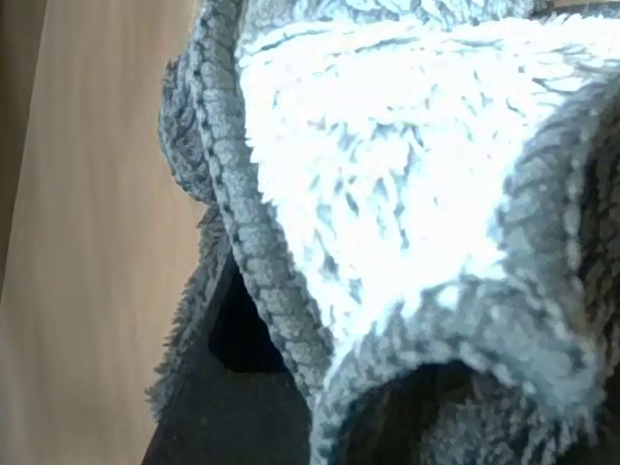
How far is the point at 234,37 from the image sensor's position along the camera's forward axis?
109mm

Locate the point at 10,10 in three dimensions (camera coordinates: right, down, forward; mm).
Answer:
(-89, -66, 214)

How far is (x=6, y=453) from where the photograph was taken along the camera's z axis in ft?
0.859

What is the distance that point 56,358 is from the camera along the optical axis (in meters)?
0.237

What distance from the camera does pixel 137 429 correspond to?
0.221 metres

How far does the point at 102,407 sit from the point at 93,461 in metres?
0.020

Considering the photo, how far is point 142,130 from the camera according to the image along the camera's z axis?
199 millimetres

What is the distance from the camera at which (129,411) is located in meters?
0.222

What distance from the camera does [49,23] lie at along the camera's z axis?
0.207m

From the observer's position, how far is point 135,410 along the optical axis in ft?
0.723

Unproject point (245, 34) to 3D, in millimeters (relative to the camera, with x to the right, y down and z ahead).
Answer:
(-10, -31, 110)

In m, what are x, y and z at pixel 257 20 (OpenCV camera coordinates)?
(-0.008, -0.033, 0.112)

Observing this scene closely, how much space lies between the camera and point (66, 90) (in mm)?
209
